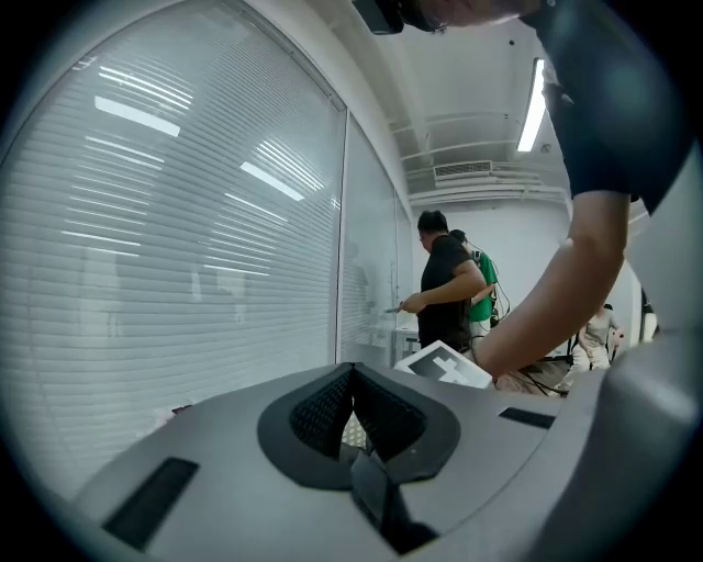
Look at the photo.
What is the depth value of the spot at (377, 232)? 1185 mm
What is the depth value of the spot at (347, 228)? 819 mm
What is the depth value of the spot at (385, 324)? 1292 mm
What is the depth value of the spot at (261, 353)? 428 mm
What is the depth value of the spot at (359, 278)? 924 mm
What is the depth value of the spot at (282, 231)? 501 mm
